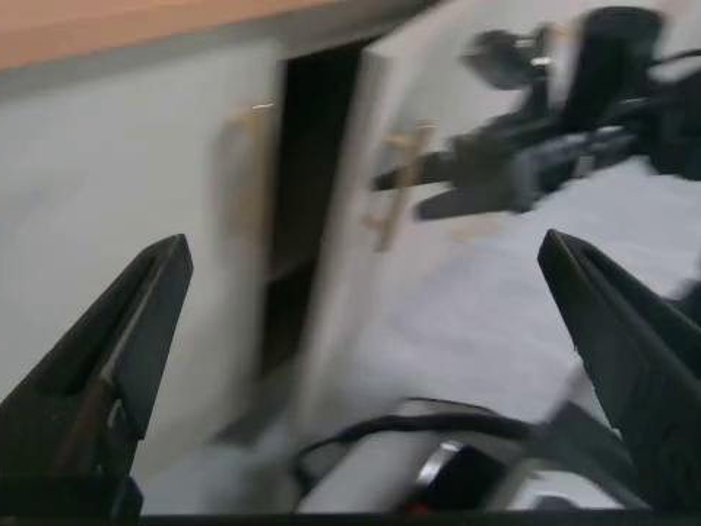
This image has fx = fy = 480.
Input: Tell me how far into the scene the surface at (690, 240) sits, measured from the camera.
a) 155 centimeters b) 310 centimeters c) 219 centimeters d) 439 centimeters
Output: a
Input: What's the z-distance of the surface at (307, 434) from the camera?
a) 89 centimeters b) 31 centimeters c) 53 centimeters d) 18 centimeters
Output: a
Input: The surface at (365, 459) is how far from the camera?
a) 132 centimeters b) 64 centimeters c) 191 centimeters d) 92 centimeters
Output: b
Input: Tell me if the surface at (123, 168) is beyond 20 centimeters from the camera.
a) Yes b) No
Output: a
